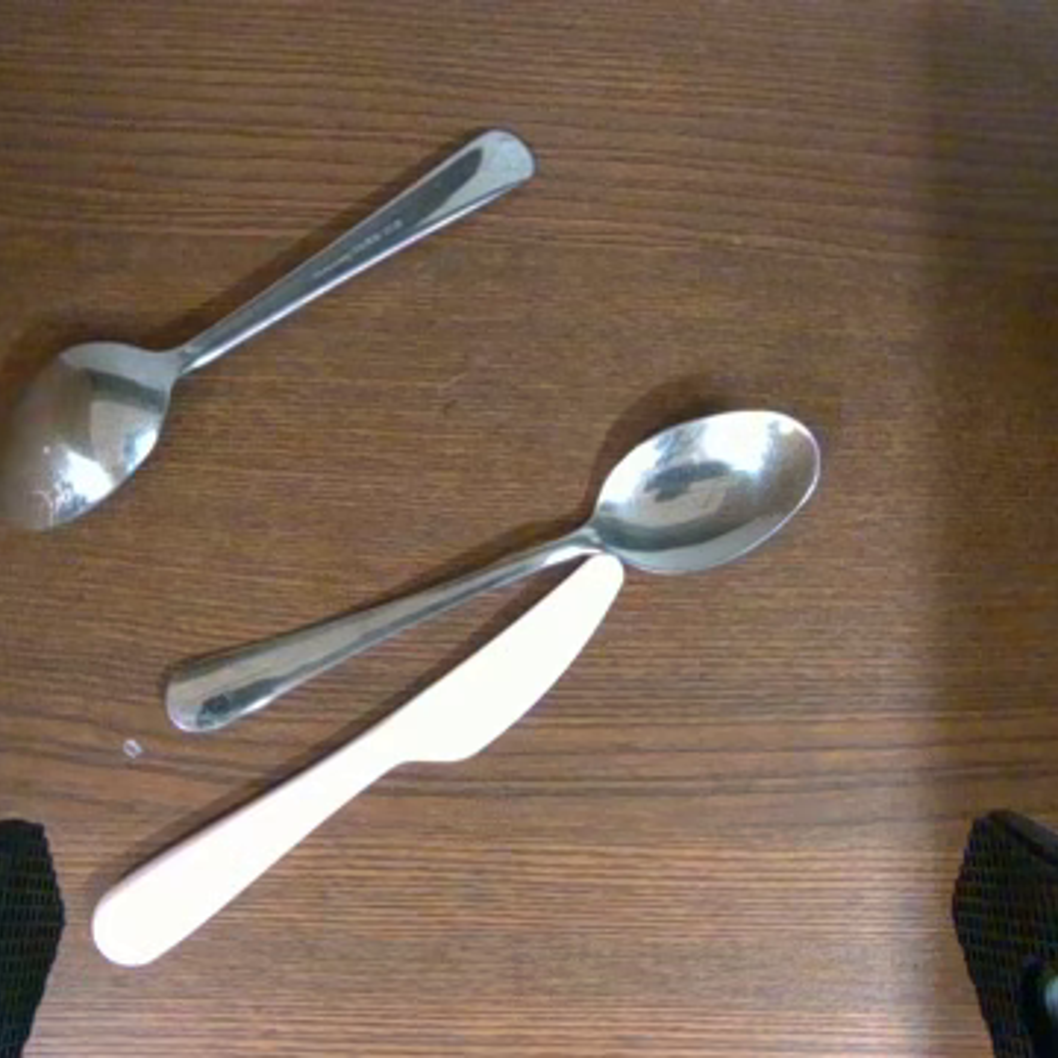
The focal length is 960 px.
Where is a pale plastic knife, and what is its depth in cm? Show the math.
Position in the image: (168, 897)
Opposite edges: (100, 950), (612, 601)
Span in pixels = √((612 - 100)² + (950 - 601)²) = 620 px
Actual span ≈ 17.2 cm
Depth = focal length × actual span / span in pixels = 960 × 17.2 / 620 = 26.6 cm
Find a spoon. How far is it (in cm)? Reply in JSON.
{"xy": [718, 480], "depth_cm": 27.8}
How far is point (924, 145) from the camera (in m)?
0.30
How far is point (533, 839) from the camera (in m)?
0.27
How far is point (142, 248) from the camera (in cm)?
28.4
